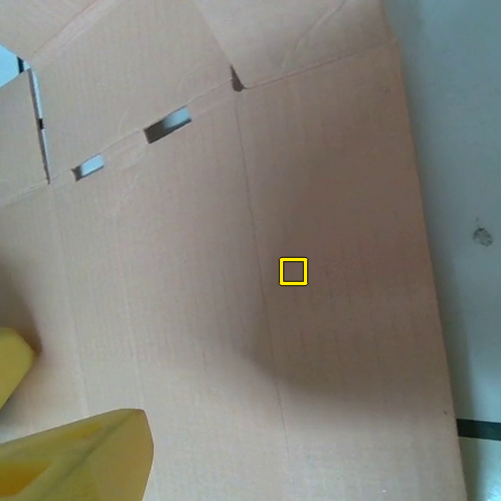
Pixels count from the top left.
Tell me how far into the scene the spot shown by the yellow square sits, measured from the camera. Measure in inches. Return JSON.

{"result_in": 4.6}

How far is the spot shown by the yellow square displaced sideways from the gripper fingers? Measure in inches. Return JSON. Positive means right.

{"right_in": -0.3}

